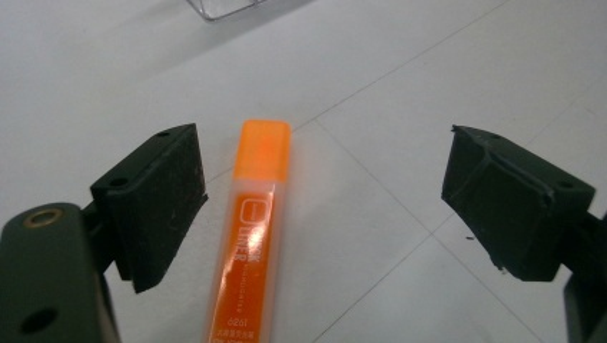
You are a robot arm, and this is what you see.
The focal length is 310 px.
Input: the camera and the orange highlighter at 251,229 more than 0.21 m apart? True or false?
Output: False.
